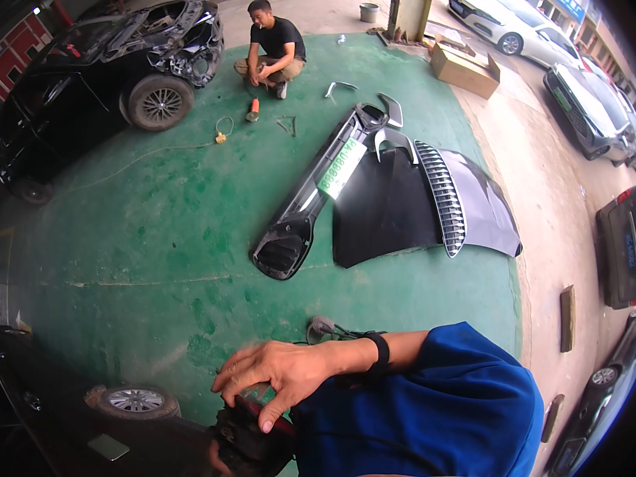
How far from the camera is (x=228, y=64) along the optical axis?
6.105 ft

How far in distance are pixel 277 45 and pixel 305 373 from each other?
2195mm

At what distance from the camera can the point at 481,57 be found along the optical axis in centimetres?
176.7

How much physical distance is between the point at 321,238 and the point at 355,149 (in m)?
0.605

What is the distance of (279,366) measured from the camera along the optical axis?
0.262 m

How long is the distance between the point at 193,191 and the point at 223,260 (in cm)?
57.0

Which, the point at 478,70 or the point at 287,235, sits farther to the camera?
the point at 478,70

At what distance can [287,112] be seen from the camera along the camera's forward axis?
1.758 metres

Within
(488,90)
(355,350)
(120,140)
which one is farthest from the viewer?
(488,90)

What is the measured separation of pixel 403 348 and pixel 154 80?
2.077 m

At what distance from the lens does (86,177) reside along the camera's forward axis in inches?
58.70

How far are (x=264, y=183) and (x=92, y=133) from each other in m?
1.732

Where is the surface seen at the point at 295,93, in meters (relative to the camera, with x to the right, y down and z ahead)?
(-0.170, -1.239, 1.815)

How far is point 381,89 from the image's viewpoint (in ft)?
5.920

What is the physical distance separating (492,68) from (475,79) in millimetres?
303

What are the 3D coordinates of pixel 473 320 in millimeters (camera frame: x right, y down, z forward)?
(1051, 554, 1328)

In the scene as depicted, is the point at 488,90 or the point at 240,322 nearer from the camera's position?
the point at 240,322

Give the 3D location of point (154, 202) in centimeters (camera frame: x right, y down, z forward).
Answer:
(-125.8, -26.7, 157.2)

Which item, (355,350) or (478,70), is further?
(478,70)

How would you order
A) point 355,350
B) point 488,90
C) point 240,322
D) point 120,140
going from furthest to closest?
point 488,90 > point 120,140 > point 240,322 > point 355,350

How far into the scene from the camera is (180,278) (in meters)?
1.436

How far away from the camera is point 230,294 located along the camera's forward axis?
4.694 feet

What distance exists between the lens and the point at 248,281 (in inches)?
57.24
